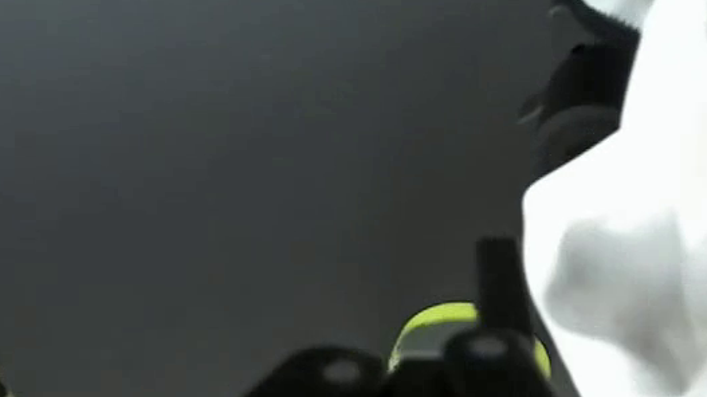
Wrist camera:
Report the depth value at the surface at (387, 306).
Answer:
Roughly 52.8 centimetres.
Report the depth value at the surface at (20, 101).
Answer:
Roughly 52.2 centimetres.
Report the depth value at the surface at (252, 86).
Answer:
Roughly 47.6 centimetres.
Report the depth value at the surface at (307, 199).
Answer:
Roughly 50.4 centimetres.
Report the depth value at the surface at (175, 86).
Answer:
Roughly 48.9 centimetres.
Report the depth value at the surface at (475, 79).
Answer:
Roughly 43.9 centimetres.
